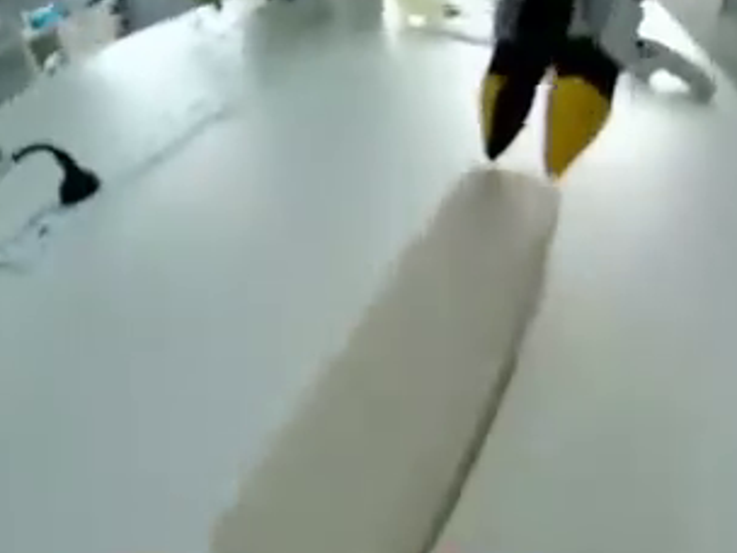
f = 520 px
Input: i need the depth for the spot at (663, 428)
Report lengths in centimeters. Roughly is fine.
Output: 18cm, roughly.
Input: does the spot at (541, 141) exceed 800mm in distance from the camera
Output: Nope
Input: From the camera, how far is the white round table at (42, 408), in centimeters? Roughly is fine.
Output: Approximately 19cm.
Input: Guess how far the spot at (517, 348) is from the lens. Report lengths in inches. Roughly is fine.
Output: Around 8in.
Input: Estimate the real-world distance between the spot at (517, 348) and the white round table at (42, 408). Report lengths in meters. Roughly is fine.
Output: Just about 0.22m.
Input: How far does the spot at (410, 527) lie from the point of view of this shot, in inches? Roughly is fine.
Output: The depth is 5in.
